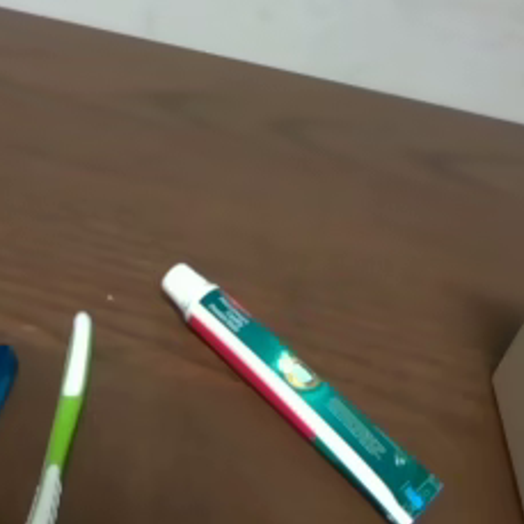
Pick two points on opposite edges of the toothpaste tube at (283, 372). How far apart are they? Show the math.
Real span ≈ 14.4 cm
Opposite edges: (174, 266), (422, 507)
Apparent span = √((422 − 174)² + (507 − 266)²) = 346 px
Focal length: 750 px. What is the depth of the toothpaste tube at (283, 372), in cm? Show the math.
Distance from the camera = focal length × real span / apparent span = 750 × 14.4 / 346 = 31.2 cm
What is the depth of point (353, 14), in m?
0.587
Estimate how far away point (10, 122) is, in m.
0.463
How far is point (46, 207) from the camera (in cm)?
39.9
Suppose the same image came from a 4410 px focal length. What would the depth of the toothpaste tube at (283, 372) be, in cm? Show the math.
Distance from the camera = focal length × real span / apparent span = 4410 × 14.4 / 346 = 183.5 cm
